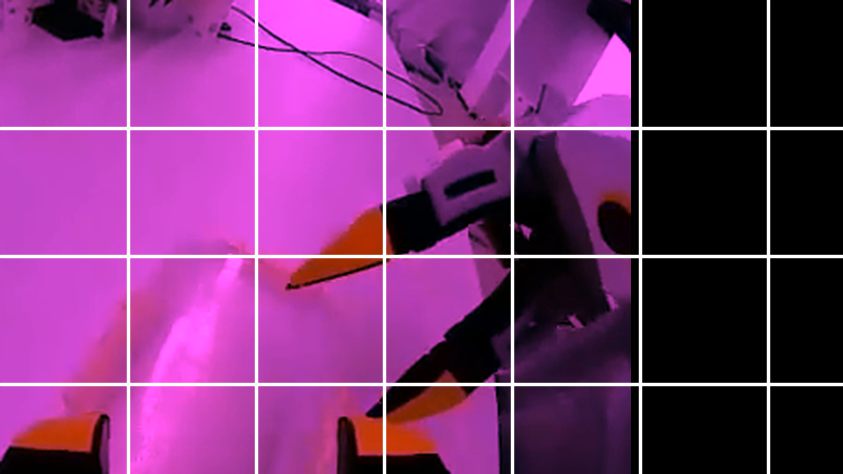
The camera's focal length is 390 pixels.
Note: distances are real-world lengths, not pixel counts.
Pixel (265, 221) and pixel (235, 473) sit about 0.216 m from each other.
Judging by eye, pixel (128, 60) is 0.457 m from the camera.
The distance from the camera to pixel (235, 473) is 0.194 m.
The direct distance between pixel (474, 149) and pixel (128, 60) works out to 0.485 m.
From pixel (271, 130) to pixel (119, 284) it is 0.290 m.
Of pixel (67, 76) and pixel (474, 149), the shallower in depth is pixel (474, 149).
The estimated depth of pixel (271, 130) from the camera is 0.466 m.
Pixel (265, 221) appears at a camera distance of 0.349 m.
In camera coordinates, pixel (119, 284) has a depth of 0.240 m.
